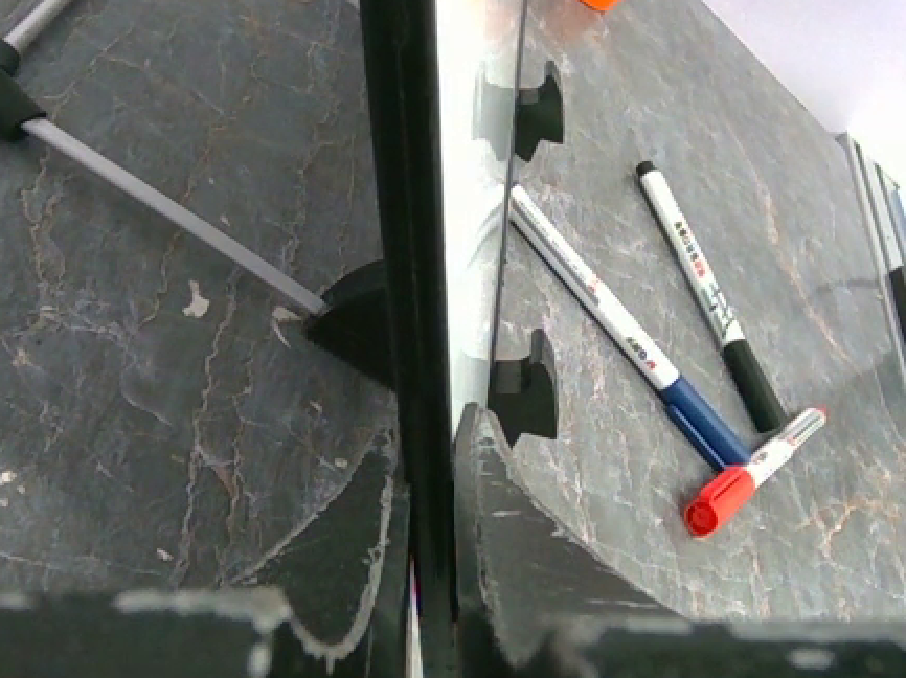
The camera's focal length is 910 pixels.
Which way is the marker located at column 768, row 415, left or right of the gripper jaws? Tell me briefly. To grasp the marker located at column 768, row 415, the jaws have to slide right.
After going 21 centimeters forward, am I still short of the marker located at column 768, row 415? No
